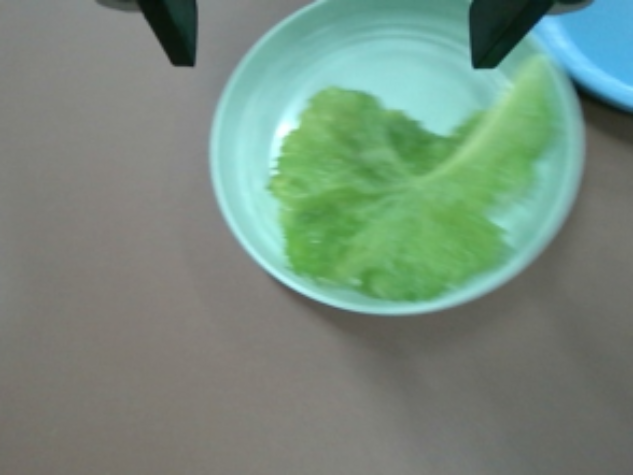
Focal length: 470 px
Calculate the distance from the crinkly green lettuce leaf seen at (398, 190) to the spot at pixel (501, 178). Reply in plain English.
roughly 2.1 in

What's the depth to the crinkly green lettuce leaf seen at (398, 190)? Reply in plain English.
10.0 in or so.

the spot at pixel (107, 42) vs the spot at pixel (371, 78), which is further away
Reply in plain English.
The spot at pixel (107, 42) lies farther out.

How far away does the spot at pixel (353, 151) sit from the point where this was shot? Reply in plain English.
Roughly 10.2 in from the viewpoint.

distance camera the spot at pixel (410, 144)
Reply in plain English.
The spot at pixel (410, 144) sits about 10.4 in away.

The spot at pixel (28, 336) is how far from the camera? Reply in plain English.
11.3 in, roughly.

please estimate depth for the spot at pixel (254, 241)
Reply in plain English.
The depth is 10.2 in.

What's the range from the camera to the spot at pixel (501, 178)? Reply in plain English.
9.8 in or so.

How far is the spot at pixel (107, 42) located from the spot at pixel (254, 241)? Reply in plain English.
8.0 in

